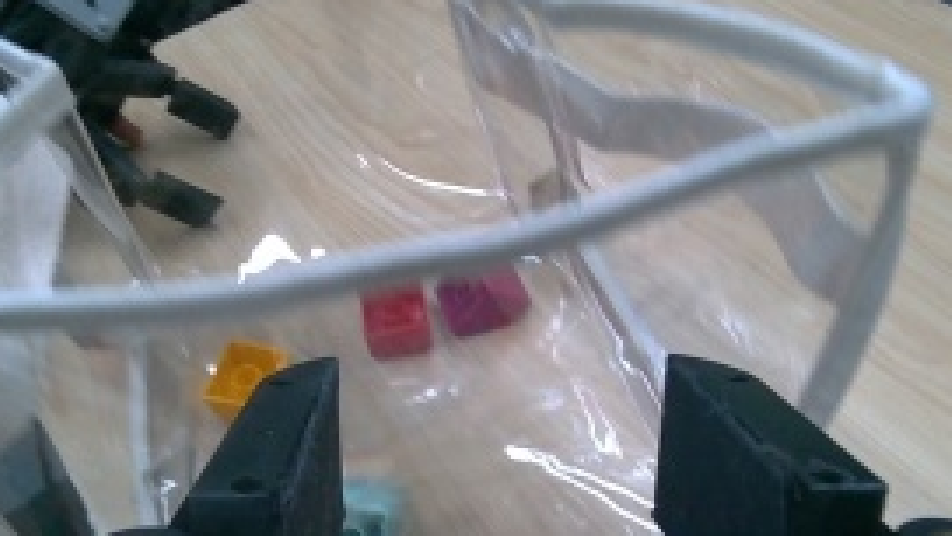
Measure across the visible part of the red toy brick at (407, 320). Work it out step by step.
Actual size ≈ 3.0 cm
Edge pixels: (367, 328), (429, 316)
Apparent size = √((429 - 367)² + (328 - 316)²) = 63 px
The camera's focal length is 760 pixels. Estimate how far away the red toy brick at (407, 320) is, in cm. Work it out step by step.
Distance from the camera = focal length × actual size / apparent size = 760 × 3.0 / 63 = 36.2 cm
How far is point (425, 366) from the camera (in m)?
0.371
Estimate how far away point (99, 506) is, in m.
0.345
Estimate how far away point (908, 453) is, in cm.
32.4
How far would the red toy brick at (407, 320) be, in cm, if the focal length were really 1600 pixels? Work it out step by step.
Distance from the camera = focal length × actual size / apparent size = 1600 × 3.0 / 63 = 76.2 cm
